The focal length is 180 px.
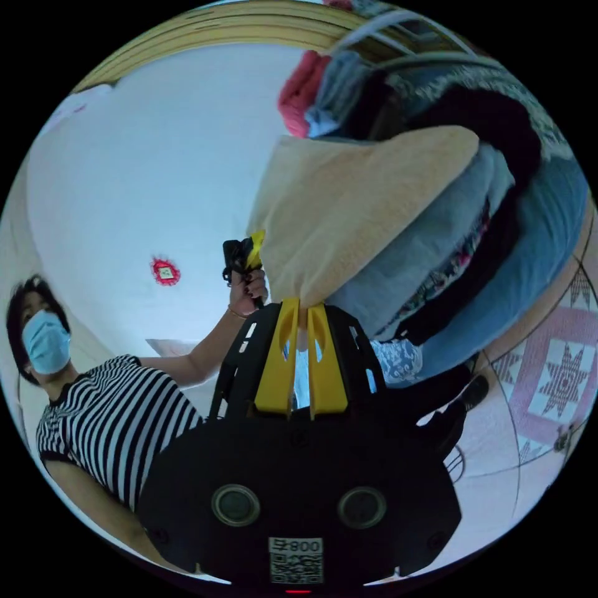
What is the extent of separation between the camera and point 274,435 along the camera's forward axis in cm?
4.5

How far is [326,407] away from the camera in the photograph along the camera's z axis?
0.061 meters

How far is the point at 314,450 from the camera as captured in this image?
0.136 feet

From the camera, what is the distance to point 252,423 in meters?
0.048
